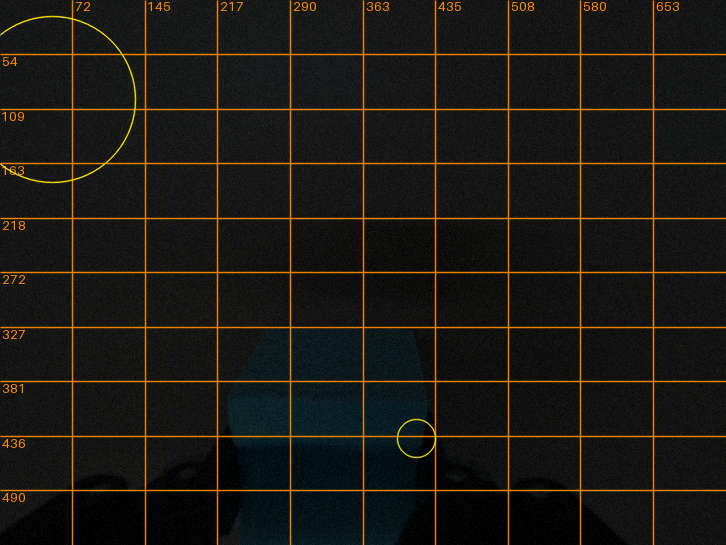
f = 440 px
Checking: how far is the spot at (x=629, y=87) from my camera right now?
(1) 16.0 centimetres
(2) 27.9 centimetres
1
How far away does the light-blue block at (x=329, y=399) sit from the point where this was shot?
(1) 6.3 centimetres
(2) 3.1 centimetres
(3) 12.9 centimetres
3
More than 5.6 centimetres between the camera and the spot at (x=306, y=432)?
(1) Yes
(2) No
1
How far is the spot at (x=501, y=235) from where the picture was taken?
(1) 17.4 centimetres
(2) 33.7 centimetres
1
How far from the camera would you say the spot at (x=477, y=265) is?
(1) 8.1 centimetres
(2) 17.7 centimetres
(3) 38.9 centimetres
2
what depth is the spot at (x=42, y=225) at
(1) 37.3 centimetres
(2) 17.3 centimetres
2
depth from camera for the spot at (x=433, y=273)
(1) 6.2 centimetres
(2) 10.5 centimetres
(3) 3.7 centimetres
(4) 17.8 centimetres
4
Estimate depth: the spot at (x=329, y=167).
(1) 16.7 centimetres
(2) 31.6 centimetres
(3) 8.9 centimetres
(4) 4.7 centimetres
1
